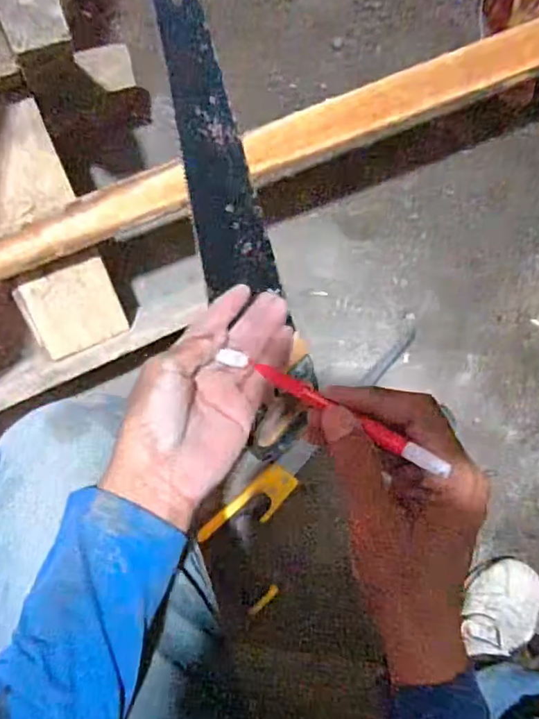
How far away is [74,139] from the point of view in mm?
664

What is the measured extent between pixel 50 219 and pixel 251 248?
18.8 centimetres

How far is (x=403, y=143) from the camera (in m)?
0.75

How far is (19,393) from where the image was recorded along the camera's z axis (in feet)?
1.73

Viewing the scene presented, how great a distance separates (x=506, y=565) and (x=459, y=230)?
1.428ft

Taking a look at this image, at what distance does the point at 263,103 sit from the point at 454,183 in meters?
0.27

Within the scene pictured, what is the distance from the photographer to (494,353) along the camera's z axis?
76.2 centimetres

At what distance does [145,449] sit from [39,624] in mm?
109

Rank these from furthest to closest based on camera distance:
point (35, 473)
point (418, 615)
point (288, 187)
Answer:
point (288, 187), point (35, 473), point (418, 615)

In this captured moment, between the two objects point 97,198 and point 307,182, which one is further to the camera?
point 307,182

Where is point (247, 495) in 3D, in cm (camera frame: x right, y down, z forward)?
(-2.8, 16.6, 67.2)

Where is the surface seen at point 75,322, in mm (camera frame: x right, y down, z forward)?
(-195, -37, 549)

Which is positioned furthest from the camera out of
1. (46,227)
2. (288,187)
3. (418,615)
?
(288,187)

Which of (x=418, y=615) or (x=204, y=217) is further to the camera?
(x=204, y=217)

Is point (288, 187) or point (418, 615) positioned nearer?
point (418, 615)

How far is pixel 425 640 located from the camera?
0.943 feet

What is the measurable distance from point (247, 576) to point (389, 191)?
0.53 metres

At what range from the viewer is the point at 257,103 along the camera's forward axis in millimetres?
731

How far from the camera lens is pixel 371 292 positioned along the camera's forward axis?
747 mm

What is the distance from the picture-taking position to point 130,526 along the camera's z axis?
31.2 centimetres

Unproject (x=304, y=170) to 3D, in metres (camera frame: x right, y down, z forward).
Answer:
(0.042, -0.234, 0.711)

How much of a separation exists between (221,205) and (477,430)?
463 millimetres

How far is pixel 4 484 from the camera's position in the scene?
388 millimetres
